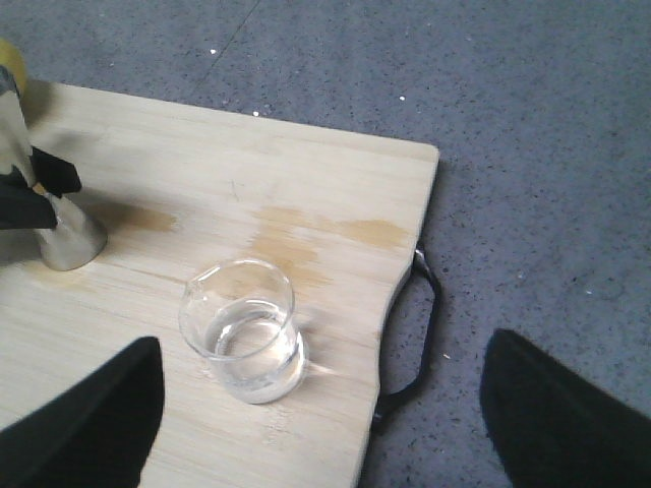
Question: How far sideways must you move the gripper to be aligned with the stain located at 114,214? Round it.
Answer: Just about 14 centimetres to the left.

Question: What is the projected distance from the fingertips to the stain located at 114,214 along the approach direction? Round it.
Answer: 22 centimetres from the fingertips.

